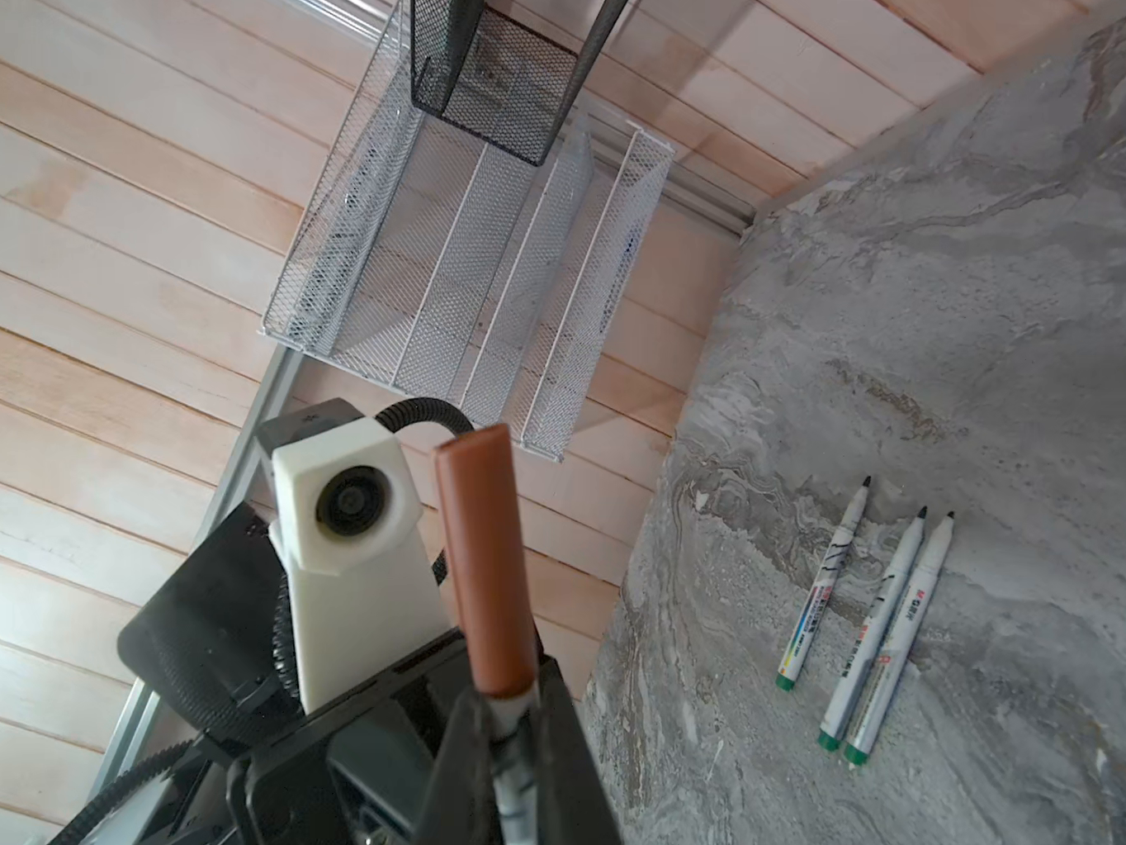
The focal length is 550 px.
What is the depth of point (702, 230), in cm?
70.0
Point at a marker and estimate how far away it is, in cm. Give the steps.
Location: (840, 542)
Endpoints: (782, 689), (866, 476)
Apparent size = sqrt((866 - 782)^2 + (689 - 476)^2) = 229 px
Physical size: about 13.8 cm
Distance = focal length * physical size / apparent size = 550 * 13.8 / 229 = 33.1 cm
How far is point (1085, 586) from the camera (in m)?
0.23
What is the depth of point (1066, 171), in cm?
30.5
